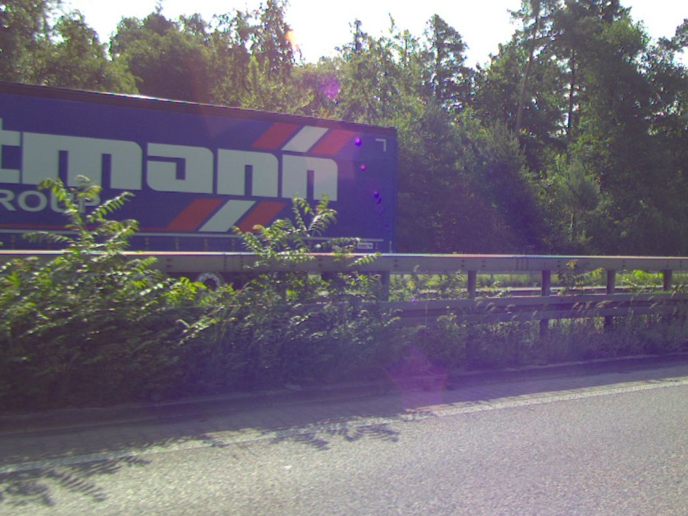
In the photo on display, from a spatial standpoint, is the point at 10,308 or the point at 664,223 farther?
the point at 664,223

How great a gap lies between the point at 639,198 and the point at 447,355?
41.2 metres

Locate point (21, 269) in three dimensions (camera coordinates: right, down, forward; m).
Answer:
(-2.83, 0.09, 6.26)

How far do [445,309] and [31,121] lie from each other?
855 cm

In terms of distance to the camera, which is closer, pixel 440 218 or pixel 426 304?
pixel 426 304

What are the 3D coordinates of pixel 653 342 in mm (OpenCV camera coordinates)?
(4216, 1111, 9010)

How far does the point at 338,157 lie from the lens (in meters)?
15.1

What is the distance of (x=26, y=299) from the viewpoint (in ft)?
19.9

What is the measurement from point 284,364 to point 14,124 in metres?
8.23

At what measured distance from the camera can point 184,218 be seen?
13.6 m

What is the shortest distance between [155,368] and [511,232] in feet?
114

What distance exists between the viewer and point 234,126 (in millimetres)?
14007

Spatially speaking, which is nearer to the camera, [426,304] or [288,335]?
[288,335]

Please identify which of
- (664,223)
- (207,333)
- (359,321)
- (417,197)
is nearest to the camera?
(207,333)

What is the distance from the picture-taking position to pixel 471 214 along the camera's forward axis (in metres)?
38.0

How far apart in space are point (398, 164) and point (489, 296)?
7593 mm

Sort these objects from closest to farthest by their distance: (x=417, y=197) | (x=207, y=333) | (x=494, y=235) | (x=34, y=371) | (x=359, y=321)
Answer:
(x=34, y=371)
(x=207, y=333)
(x=359, y=321)
(x=417, y=197)
(x=494, y=235)

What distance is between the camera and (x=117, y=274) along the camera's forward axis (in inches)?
261

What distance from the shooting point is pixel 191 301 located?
6.93m

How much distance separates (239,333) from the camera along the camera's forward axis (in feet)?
21.6

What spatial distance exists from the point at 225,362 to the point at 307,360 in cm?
83

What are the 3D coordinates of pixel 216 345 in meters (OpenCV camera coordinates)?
(-1.19, 0.78, 6.50)

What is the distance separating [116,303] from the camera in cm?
641
